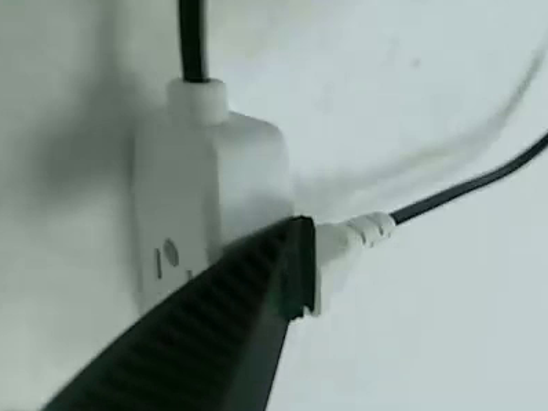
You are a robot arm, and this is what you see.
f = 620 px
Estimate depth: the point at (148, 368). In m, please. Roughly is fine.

The camera is 0.09 m from the point at (148, 368).

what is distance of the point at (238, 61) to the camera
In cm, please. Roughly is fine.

Its depth is about 15 cm.

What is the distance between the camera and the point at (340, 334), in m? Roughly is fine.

The depth is 0.21 m.

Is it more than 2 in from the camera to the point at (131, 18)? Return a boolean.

true

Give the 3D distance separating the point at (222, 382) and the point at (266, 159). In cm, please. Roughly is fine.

roughly 5 cm

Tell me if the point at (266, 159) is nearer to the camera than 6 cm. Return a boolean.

false

